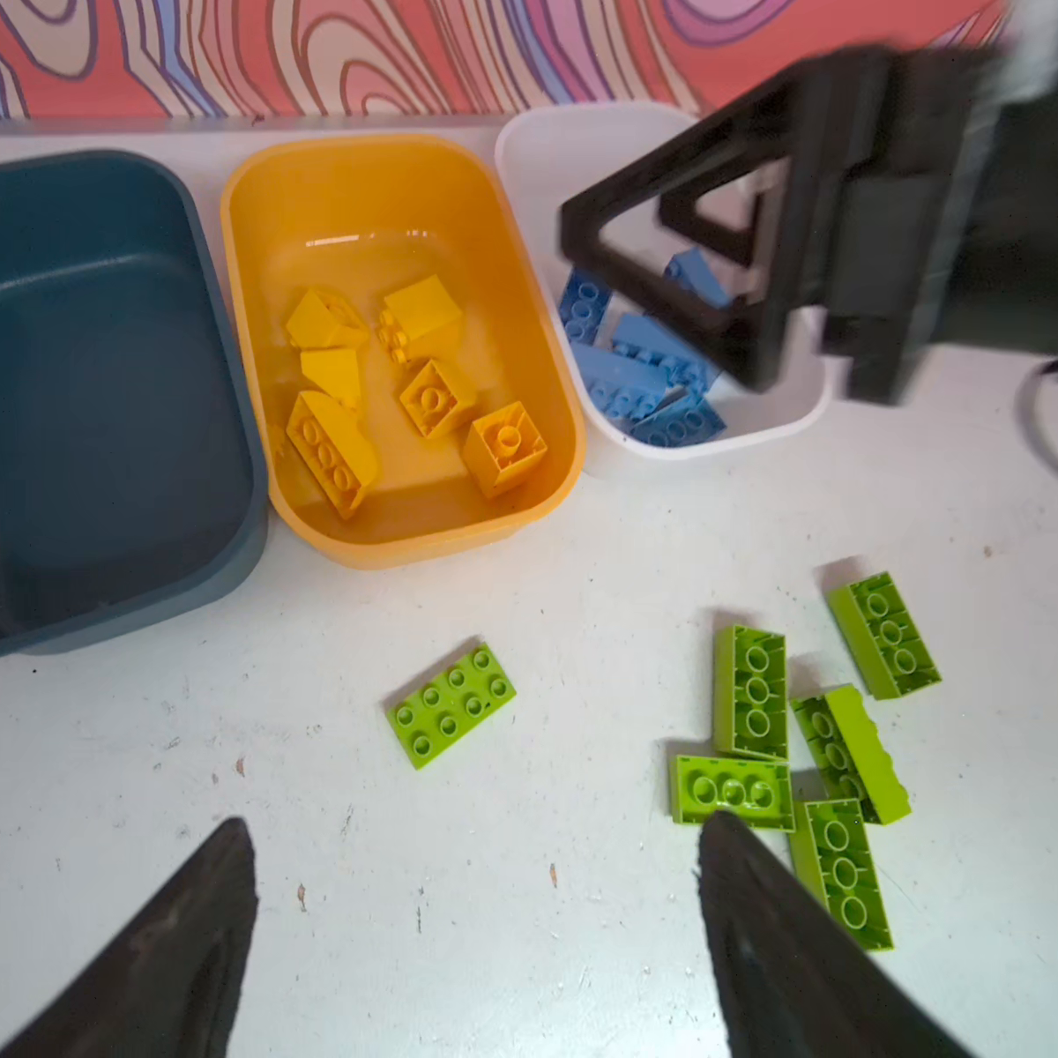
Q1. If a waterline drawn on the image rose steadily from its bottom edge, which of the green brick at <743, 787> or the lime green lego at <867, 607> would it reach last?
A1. The lime green lego.

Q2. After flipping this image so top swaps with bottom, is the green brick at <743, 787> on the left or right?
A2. Right.

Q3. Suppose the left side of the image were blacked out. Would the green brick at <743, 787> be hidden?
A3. No.

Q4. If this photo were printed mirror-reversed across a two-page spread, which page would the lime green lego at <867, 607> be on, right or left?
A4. Left.

